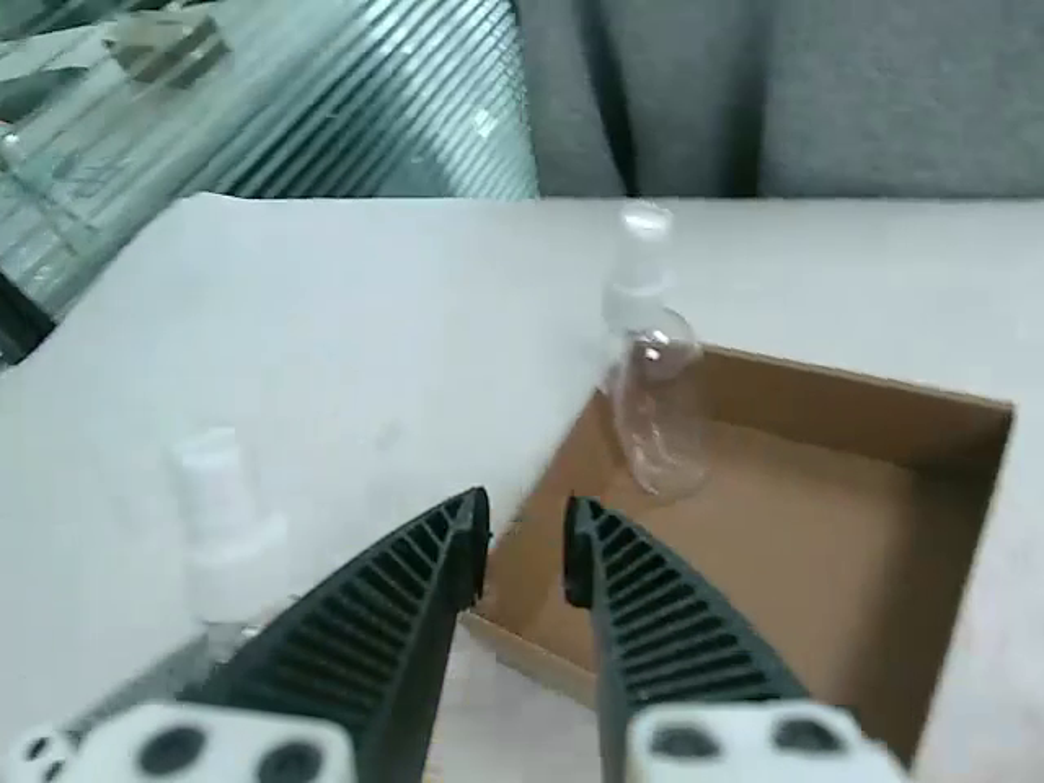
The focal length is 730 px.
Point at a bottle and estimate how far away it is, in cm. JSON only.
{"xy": [658, 354], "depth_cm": 27.9}
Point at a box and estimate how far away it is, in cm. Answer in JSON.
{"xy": [836, 517], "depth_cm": 30.5}
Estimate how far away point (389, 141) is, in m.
0.980
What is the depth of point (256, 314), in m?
0.542
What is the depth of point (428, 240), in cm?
53.0
